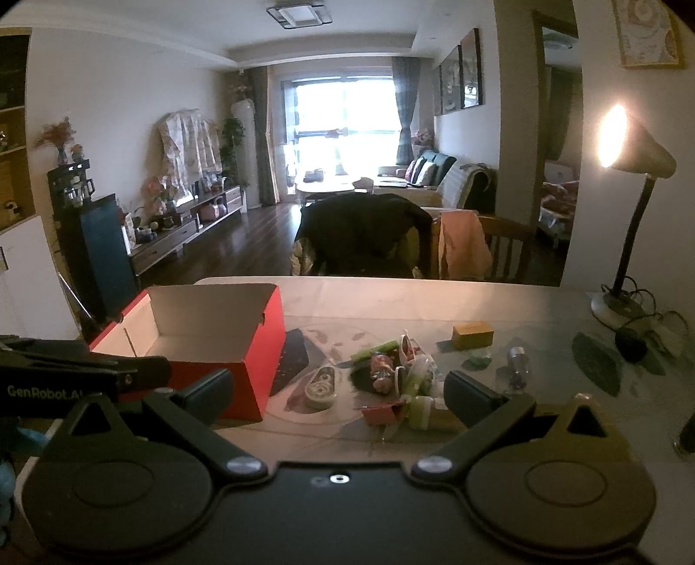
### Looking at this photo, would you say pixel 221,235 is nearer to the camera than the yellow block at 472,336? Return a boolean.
False

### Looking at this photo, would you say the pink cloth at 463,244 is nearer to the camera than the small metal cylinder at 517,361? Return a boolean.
False

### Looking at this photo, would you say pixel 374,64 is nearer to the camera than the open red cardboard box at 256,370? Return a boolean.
False

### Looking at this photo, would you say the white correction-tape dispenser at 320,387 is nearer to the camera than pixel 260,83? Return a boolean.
True

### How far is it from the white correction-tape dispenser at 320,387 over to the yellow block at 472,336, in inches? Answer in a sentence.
The distance of the white correction-tape dispenser at 320,387 from the yellow block at 472,336 is about 10.6 in.

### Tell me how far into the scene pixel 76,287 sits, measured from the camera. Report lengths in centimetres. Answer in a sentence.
The camera is separated from pixel 76,287 by 185.6 cm.

